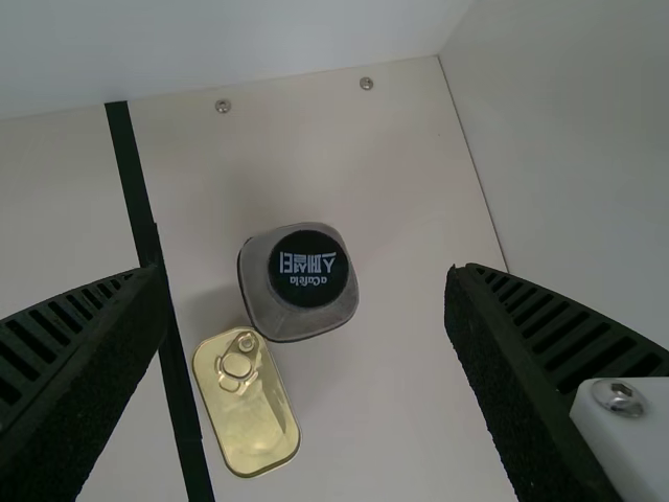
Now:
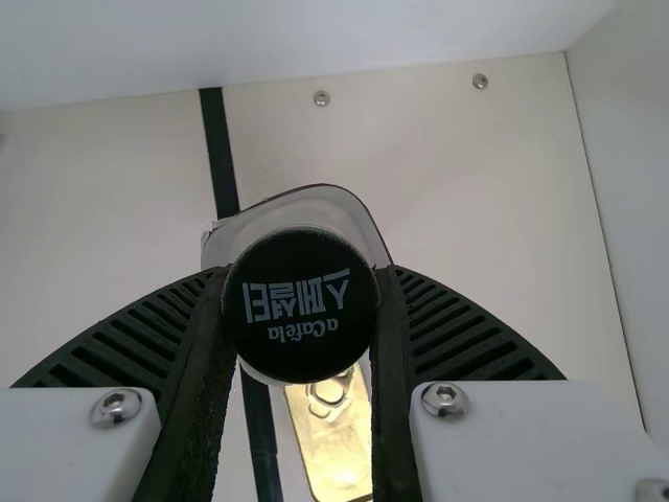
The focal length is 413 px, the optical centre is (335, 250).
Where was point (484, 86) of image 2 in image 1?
[370, 87]
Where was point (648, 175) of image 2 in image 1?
[510, 152]
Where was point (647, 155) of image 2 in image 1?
[506, 135]
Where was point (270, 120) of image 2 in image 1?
[175, 129]
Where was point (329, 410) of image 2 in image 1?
[239, 384]
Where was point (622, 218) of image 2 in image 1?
[499, 193]
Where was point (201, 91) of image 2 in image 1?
[107, 106]
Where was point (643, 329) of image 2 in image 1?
hidden
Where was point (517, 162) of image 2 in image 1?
[406, 152]
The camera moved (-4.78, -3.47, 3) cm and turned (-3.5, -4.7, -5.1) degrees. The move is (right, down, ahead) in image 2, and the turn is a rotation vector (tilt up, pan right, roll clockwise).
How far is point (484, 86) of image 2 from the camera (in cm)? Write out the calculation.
Same point in image 1: (370, 87)
Lens distortion: small
Corrected for the turn = (370, 87) rotated by (3.5, 4.7, 5.1) degrees = (422, 60)
Shift in x = 422 - 484 = -62 px
Pixels from centre = 422 - 335 = 87 px
Depth = (focal length * move right - pixels from centre * move ahead) / shift = (413 * (-4.78) - 87 * 3) / (-62) = (-1974.14 - 261) / (-62) = -2235.14 / (-62) = 36.1 cm
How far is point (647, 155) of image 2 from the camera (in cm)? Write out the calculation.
Same point in image 1: (506, 135)
Lens distortion: small
Corrected for the turn = (506, 135) rotated by (3.5, 4.7, 5.1) degrees = (562, 120)
Shift in x = 562 - 647 = -85 px
Pixels from centre = 562 - 335 = 227 px
Depth = (focal length * move right - pixels from centre * move ahead) / shift = (413 * (-4.78) - 227 * 3) / (-85) = (-1974.14 - 681) / (-85) = -2655.14 / (-85) = 31.2 cm
